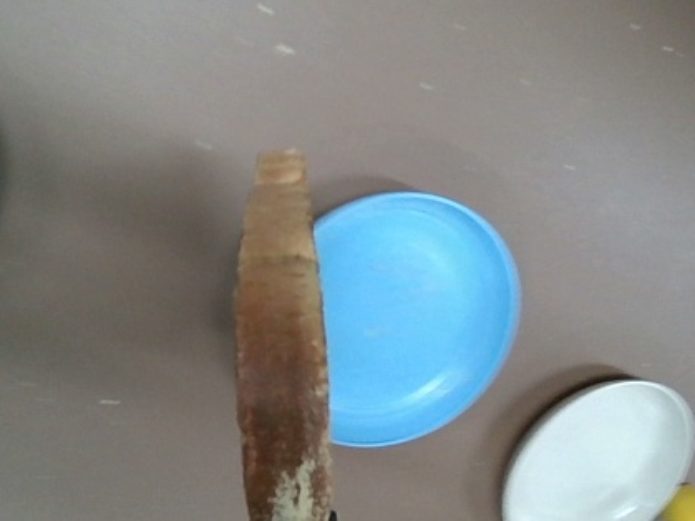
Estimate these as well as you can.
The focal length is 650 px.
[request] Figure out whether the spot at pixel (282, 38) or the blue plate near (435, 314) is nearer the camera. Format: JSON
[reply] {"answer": "spot at pixel (282, 38)"}
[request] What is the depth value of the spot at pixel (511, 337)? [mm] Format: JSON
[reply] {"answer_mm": 538}
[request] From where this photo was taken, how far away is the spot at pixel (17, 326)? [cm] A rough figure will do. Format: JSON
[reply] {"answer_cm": 40}
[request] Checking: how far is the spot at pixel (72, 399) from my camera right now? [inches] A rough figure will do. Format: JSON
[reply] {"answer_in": 17}
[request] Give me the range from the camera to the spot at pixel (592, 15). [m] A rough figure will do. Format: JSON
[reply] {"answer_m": 0.46}
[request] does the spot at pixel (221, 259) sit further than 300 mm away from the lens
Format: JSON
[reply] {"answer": true}
